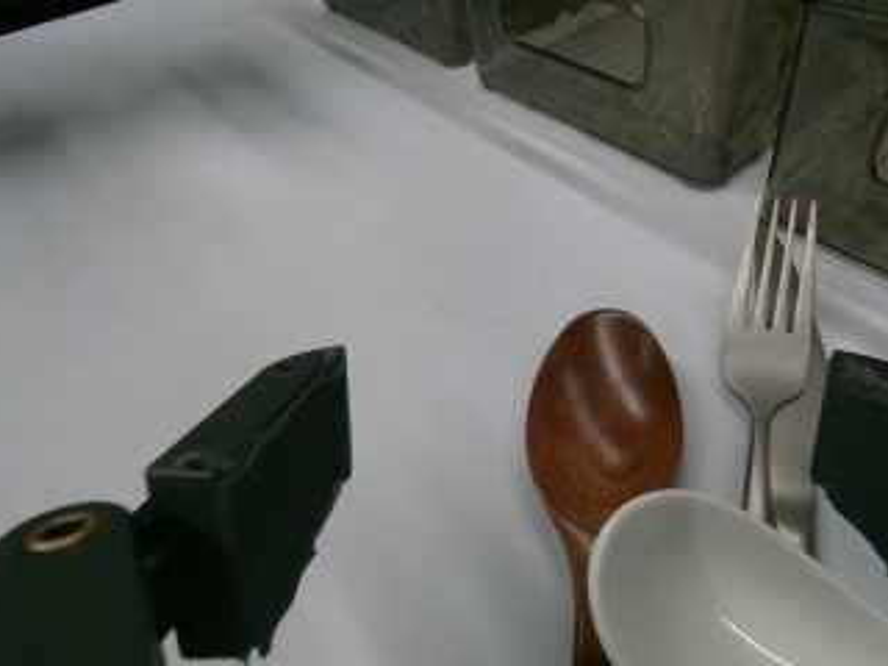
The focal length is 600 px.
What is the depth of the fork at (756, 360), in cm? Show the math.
Physical span: about 2.2 cm
Edges: (726, 357), (806, 365)
Span in the image = sqrt((806 - 726)^2 + (365 - 357)^2) = 80 px
Depth = focal length * physical span / span in the image = 600 * 2.2 / 80 = 16.5 cm
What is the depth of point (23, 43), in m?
0.431
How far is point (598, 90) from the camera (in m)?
0.245
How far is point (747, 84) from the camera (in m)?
0.211
